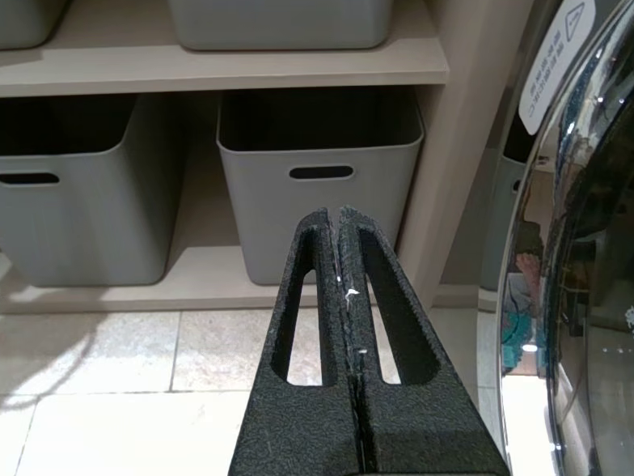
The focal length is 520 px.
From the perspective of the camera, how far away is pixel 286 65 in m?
0.552

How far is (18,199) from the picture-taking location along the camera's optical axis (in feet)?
2.232

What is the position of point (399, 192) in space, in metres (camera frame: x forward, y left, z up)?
(0.692, -0.106, 0.060)

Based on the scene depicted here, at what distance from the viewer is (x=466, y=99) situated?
1.647 ft

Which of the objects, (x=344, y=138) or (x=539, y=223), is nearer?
(x=539, y=223)

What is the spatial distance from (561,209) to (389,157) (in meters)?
0.340

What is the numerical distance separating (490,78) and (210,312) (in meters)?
0.591

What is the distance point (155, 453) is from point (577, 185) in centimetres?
66.3

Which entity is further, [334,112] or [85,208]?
[334,112]

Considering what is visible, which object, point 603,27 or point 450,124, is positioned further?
point 450,124

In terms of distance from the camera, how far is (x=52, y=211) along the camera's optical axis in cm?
70.1

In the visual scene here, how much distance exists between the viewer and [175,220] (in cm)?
93.7

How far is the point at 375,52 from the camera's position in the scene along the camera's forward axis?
22.11 inches

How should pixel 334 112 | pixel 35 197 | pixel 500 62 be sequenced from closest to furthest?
pixel 500 62
pixel 35 197
pixel 334 112

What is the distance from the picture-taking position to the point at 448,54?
0.535 meters

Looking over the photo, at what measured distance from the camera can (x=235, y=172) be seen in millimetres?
652

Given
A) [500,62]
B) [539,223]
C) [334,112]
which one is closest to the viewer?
[539,223]

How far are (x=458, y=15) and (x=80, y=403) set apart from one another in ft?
2.384

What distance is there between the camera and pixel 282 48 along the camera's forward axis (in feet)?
1.828

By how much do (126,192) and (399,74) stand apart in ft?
1.250

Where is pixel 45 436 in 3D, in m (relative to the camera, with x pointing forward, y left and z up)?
(0.743, 0.397, -0.289)

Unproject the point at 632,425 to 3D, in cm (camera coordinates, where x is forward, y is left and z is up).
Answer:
(26.9, -15.8, -9.4)

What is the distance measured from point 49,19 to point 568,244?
0.572 m
